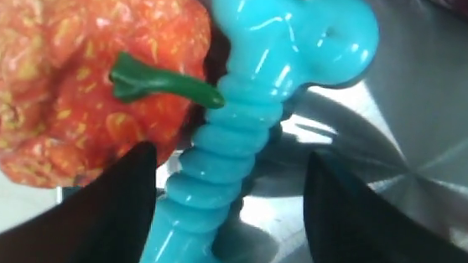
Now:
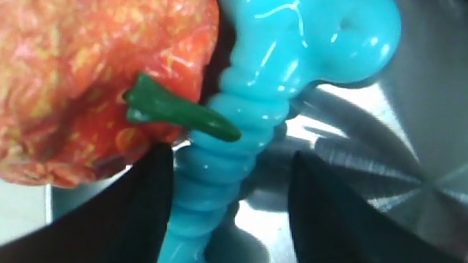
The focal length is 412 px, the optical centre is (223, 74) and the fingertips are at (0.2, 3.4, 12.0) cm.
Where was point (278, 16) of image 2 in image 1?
[270, 27]
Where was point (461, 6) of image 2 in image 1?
[430, 10]
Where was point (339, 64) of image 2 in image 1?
[326, 67]
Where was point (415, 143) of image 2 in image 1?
[397, 135]
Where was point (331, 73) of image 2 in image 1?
[320, 75]
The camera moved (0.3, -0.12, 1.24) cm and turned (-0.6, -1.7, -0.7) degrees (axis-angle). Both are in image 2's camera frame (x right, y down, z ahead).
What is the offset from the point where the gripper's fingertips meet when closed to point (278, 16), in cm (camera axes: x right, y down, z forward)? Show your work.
Same point in image 1: (270, 27)
Lens distortion: small
With the camera's turn undone = (270, 27) rotated by (0.6, 1.7, 0.7) degrees = (283, 23)
Parallax in y = 23 - 16 = 7 px, too small to triangulate
Depth by eye ~ 11.4 cm
Right of the camera = (x - centre x) * depth / focal length = (278 - 223) * 11.4 / 412 = 1.5 cm
Down from the camera = (y - centre y) * depth / focal length = (16 - 74) * 11.4 / 412 = -1.6 cm
From the fingertips = (right, down, depth) - fingertips = (1.5, -1.6, 11.4) - (0.2, 3.4, 12.0) = (1.3, -5.0, -0.6) cm
Between the fingers? no
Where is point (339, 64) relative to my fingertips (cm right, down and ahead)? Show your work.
Same point in image 1: (326, 67)
Lens distortion: small
With the camera's turn undone = (326, 67) rotated by (0.6, 1.7, 0.7) degrees = (339, 64)
Parallax in x = 339 - 339 = 0 px, too small to triangulate
Depth by eye ~ 11.2 cm
Right of the camera = (x - centre x) * depth / focal length = (339 - 223) * 11.2 / 412 = 3.2 cm
Down from the camera = (y - centre y) * depth / focal length = (64 - 74) * 11.2 / 412 = -0.3 cm
From the fingertips = (right, down, depth) - fingertips = (3.2, -0.3, 11.2) - (0.2, 3.4, 12.0) = (3.0, -3.7, -0.8) cm
Between the fingers? no
